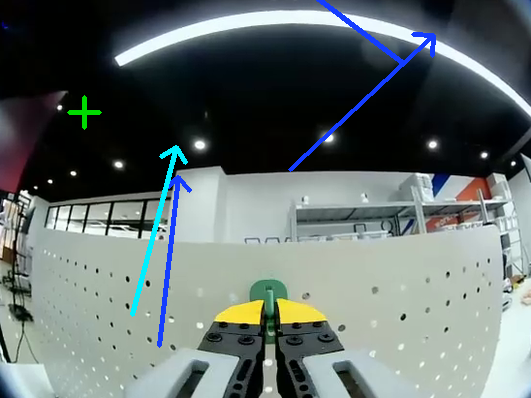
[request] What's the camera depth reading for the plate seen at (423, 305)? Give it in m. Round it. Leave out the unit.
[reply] 0.1
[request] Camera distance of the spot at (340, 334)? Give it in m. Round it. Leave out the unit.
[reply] 0.1
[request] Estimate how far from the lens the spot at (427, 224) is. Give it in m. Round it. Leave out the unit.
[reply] 2.3
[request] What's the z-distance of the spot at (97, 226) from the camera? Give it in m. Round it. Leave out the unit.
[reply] 3.5
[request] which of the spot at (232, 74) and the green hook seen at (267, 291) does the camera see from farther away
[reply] spot at (232, 74)
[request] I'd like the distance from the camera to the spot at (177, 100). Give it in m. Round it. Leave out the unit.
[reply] 2.1
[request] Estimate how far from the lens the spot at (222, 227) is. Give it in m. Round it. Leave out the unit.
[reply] 2.7
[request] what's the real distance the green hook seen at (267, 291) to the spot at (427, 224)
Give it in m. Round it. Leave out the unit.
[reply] 3.2
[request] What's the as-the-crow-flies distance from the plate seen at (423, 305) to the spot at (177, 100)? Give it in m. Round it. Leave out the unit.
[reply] 2.6
